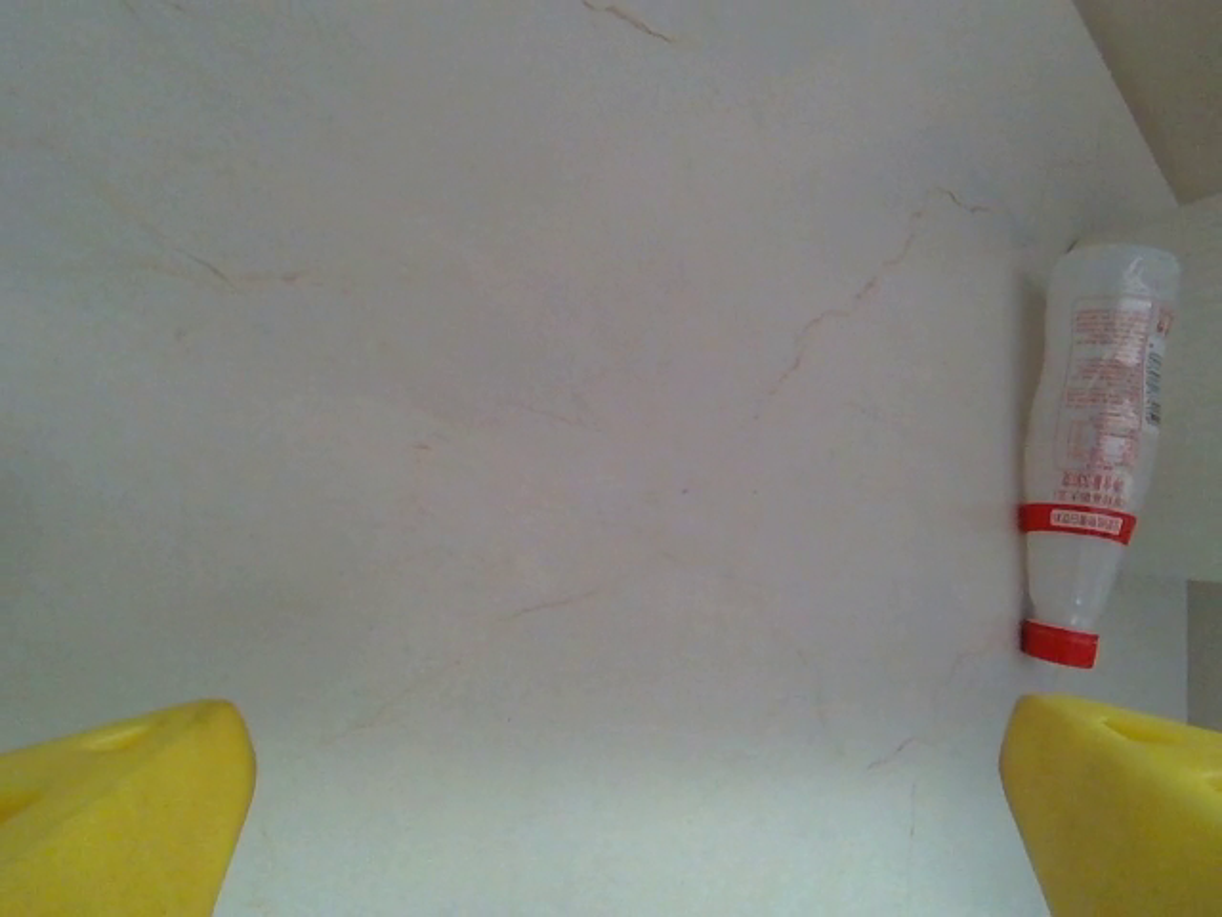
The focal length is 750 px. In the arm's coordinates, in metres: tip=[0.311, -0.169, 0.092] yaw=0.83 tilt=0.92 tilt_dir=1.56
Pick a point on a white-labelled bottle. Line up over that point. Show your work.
White-labelled bottle: at (1096, 415)
Where the gripper would land: (357, 668)
Gap right in the image ≈ 0.330 m
Gap up in the image ≈ 0.078 m
Image right, in the arm's axes = (cos(yaw), sin(yaw)) = (cos(0.83), sin(0.83)) = (0.675, 0.738)
Image up, in the arm's axes = (-sin(yaw), cos(yaw)) = (-0.738, 0.675)
Move = gap right · image right + gap up · image up = 0.330 · (0.675, 0.738) + 0.078 · (-0.738, 0.675) = (0.165, 0.296) m
New position = tip + move = (0.311, -0.169) + (0.165, 0.296) = (0.476, 0.127) m
Length of the move = √(0.165² + 0.296²) = 0.339 m
Already lined up (within 0.02 m)? 0.339 ≥ 0.02, so no
